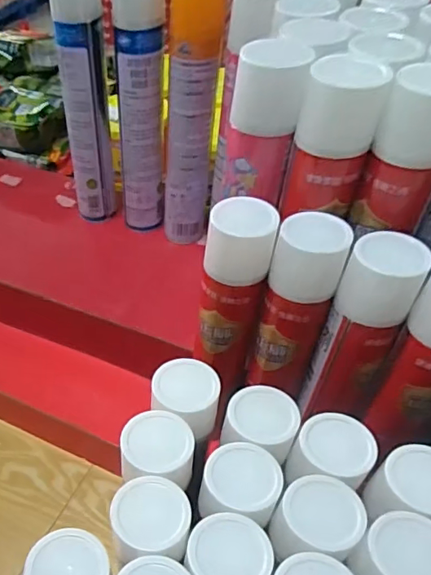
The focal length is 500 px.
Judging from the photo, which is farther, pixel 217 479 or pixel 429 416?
pixel 429 416

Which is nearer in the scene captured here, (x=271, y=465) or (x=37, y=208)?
(x=271, y=465)

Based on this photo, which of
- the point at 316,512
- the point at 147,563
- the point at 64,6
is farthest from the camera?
the point at 64,6

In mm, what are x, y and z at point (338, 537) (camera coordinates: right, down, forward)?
(92, 189, 360)

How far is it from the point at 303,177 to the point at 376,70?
92mm

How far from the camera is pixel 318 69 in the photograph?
47.5cm

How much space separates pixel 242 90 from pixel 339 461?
13.15 inches

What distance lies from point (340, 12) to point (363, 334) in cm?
31.9

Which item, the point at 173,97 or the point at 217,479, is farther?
the point at 173,97

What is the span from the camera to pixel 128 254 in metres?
0.90

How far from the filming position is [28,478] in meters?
0.73

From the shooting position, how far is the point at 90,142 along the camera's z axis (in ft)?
2.69

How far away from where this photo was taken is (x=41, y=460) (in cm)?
75.3

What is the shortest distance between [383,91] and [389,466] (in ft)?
0.99

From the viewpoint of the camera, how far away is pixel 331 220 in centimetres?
49.8

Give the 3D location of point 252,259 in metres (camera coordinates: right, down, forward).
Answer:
(0.031, -0.019, 0.512)

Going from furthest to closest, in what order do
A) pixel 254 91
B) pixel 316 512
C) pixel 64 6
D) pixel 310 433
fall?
pixel 64 6, pixel 254 91, pixel 310 433, pixel 316 512

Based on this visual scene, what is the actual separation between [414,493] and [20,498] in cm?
57.5

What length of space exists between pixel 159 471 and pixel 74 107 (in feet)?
1.91

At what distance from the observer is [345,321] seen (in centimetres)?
49.3

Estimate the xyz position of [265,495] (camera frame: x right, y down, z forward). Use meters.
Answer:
(0.040, 0.169, 0.386)

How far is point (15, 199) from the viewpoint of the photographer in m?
0.97

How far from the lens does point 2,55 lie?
1183mm
